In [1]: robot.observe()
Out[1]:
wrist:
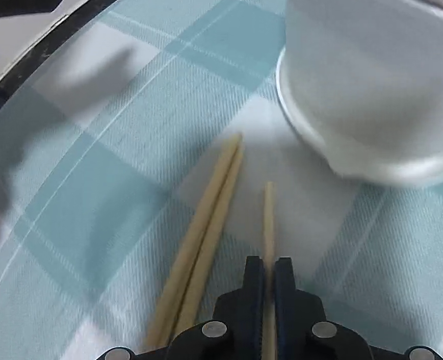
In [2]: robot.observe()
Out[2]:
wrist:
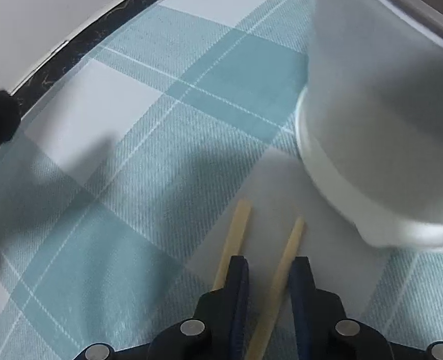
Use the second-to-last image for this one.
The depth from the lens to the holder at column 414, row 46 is 0.064 m.
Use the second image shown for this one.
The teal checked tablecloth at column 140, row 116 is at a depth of 0.171 m.
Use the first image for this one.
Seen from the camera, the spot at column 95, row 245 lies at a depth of 0.145 m.
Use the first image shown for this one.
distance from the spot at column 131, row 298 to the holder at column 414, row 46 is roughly 0.143 m
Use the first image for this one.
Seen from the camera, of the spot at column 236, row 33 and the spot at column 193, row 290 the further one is the spot at column 236, row 33.
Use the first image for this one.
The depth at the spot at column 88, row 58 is 0.198 m.
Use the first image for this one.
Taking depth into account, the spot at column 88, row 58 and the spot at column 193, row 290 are 0.170 m apart.
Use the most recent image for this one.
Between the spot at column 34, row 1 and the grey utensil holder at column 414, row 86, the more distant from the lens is the spot at column 34, row 1.
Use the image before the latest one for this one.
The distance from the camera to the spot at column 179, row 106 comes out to 0.172 m.
